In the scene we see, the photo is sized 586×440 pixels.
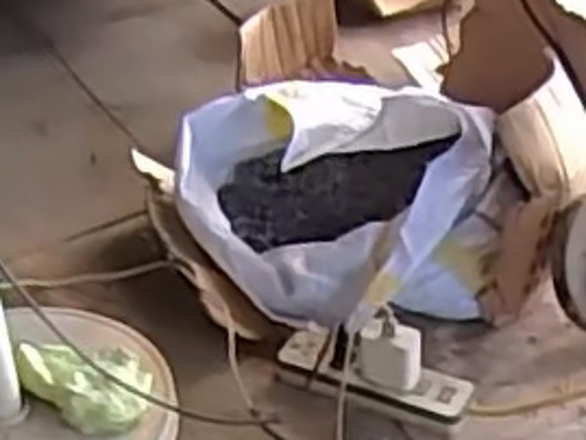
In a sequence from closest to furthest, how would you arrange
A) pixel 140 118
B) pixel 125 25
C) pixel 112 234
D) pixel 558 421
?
pixel 558 421 → pixel 112 234 → pixel 140 118 → pixel 125 25

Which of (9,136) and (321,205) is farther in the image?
(9,136)

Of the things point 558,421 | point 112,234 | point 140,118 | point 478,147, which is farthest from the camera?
point 140,118

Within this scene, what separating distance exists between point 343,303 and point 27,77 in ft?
2.555

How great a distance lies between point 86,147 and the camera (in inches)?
64.55

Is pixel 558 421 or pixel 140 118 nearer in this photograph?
pixel 558 421

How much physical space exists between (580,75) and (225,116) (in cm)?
40.0

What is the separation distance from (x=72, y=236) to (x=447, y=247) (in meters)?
0.470

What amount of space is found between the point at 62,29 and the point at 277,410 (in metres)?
0.970

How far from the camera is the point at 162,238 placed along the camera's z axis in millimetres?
1379

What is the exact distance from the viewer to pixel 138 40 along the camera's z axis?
1939 millimetres

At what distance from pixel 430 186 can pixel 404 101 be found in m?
0.139

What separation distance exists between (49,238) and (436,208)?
1.604 feet

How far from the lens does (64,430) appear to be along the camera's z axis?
45.51 inches

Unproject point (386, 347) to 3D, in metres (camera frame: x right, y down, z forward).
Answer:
(0.092, 0.125, 1.214)

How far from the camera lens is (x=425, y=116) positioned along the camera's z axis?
4.575 feet

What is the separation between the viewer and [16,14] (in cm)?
197.5

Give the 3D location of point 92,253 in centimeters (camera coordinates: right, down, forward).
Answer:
(-23.2, 3.9, 143.0)

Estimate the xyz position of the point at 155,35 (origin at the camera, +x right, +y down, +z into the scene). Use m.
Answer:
(-0.215, -0.288, 1.939)

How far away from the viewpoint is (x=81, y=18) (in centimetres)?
200.2

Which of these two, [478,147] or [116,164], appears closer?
[478,147]

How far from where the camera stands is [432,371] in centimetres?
123.2

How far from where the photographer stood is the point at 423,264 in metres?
1.279
